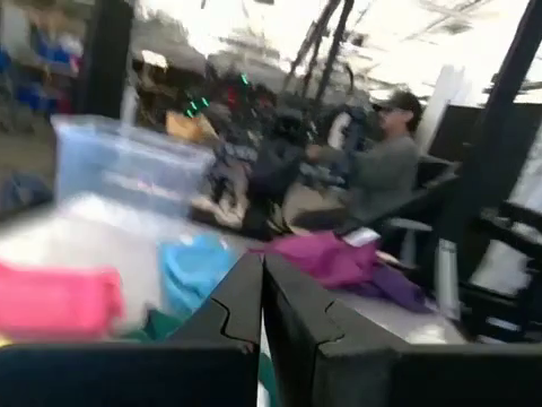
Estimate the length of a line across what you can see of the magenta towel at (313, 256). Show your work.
True size ≈ 17.2 cm
Edges: (268, 244), (370, 271)
Apparent size = sqrt((370 - 268)^2 + (271 - 244)^2) = 106 px
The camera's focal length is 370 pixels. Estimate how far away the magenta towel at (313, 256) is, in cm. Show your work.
Distance from the camera = focal length * true size / apparent size = 370 * 17.2 / 106 = 60.0 cm
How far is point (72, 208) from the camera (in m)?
0.636
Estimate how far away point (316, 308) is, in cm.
7.0
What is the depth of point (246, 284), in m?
0.082
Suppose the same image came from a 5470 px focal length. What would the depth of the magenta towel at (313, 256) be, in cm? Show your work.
Distance from the camera = focal length * true size / apparent size = 5470 * 17.2 / 106 = 887.6 cm
